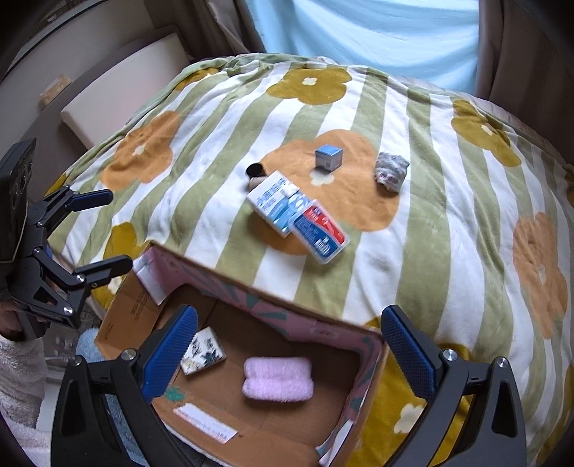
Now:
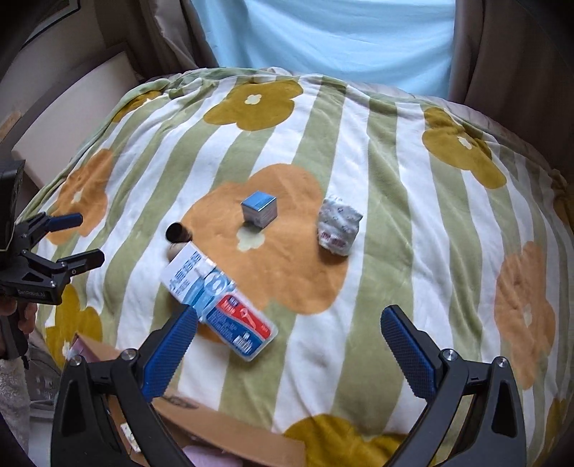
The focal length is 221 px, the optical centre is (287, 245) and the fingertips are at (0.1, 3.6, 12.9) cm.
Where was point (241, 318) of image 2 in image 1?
[322, 224]
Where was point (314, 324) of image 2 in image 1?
[376, 238]
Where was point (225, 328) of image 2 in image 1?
[309, 232]
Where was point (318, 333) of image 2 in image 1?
[380, 244]
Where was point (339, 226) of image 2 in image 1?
[393, 168]
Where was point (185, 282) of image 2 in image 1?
[272, 200]
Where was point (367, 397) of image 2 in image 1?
[422, 297]
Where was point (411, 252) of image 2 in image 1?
[445, 196]
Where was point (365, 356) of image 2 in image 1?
[419, 260]
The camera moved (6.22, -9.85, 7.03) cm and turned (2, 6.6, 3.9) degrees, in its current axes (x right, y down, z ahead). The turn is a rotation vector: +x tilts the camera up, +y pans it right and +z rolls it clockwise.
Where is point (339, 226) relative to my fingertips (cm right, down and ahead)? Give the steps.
In image 1: (393, 168)
Lens distortion: too large to triangulate
Depth ≈ 25.8 cm
Right of the camera = (x - centre x) * depth / focal length = (339 - 287) * 25.8 / 221 = 6.1 cm
Down from the camera = (y - centre y) * depth / focal length = (226 - 245) * 25.8 / 221 = -2.2 cm
From the fingertips = (right, down, depth) - fingertips = (6.1, -2.2, 25.8) - (0.1, 3.6, 12.9) = (6.0, -5.8, 12.9) cm
Between the fingers? no
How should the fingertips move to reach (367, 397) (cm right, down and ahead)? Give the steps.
In image 1: (422, 297)
Lens distortion: too large to triangulate
Depth ≈ 18.3 cm
Right of the camera ≈ 8.5 cm
Down from the camera ≈ 16.2 cm
From the fingertips = (right, down, depth) - fingertips = (8.5, 16.2, 18.3) - (0.1, 3.6, 12.9) = (8.4, 12.6, 5.4) cm
Between the fingers? no
